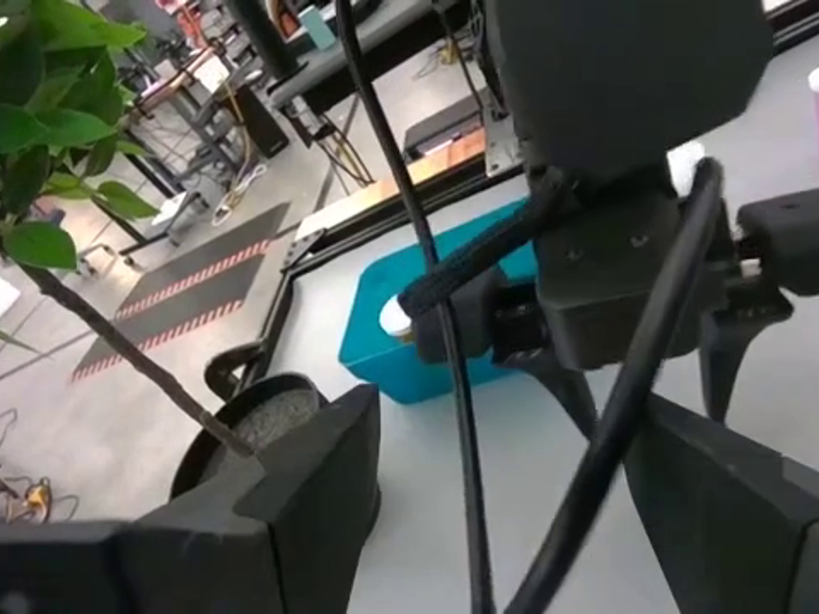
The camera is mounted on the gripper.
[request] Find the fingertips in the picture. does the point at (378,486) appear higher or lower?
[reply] The point at (378,486) is lower in the picture.
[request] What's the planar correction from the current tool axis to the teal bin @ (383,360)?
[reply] Move the gripper 6.0 cm to the left and 11.7 cm down.
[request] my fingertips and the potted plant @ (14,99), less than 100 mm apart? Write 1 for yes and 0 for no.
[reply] 0
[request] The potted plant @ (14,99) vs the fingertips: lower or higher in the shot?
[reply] The potted plant @ (14,99) is higher in the shot.
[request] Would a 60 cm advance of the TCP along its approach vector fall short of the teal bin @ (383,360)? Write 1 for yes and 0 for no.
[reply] 0
